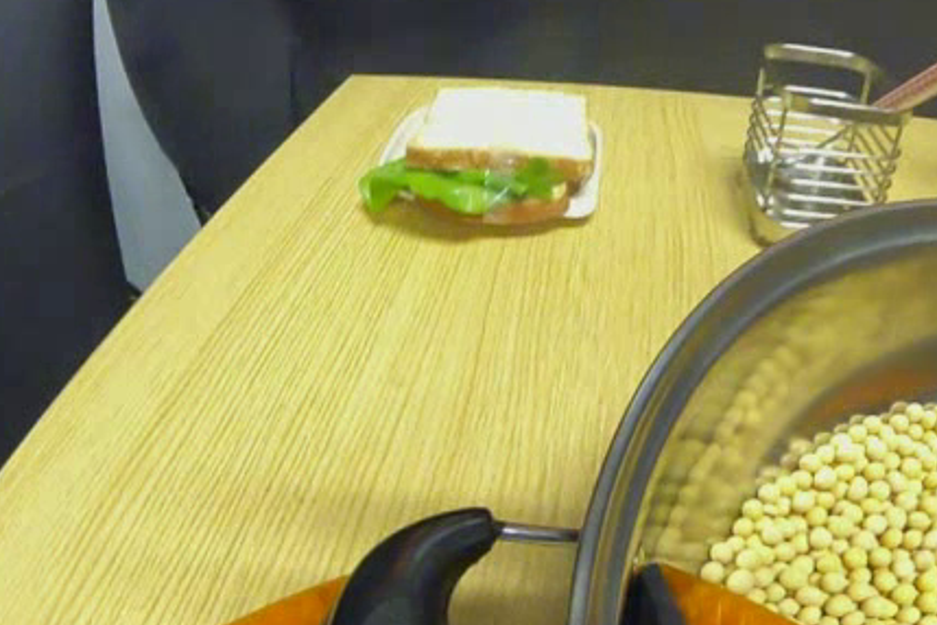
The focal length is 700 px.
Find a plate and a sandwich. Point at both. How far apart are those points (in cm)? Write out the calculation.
Plate: at (586, 199), depth ~ 40.2 cm
Sandwich: at (499, 160), depth ~ 38.3 cm
Difference in the image plane ~ 5.6 cm
Depth difference = 40.2 - 38.3 = 1.9 cm
Straight-line distance = sqrt(difference in the image plane**2 + depth difference**2) = sqrt(5.6**2 + 1.9**2) = 5.9 cm
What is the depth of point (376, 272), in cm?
36.8
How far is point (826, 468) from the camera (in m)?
0.179
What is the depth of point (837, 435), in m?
0.191
